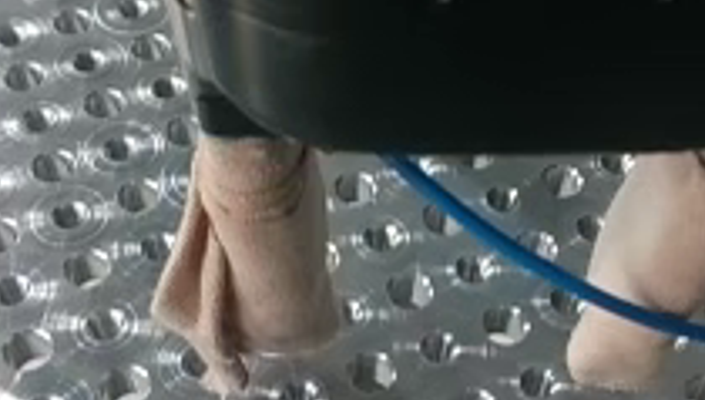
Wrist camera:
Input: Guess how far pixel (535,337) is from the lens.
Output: It's about 19.4 cm away.
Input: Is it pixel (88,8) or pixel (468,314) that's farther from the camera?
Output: Pixel (88,8), by depth.
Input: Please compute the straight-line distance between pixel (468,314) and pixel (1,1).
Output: 13.8 cm
